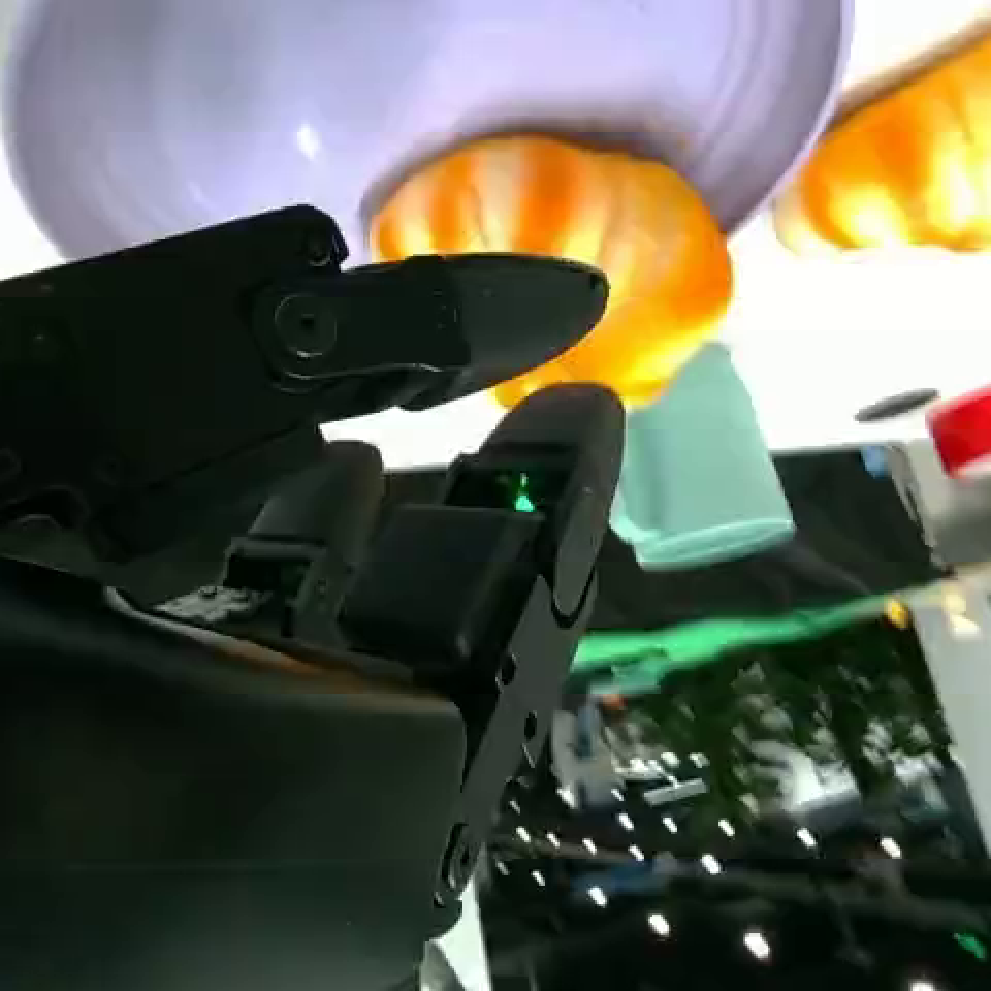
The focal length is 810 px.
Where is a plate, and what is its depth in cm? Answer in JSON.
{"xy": [160, 118], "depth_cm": 19.3}
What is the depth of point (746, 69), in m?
0.209
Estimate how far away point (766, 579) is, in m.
0.916
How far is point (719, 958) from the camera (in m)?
4.030
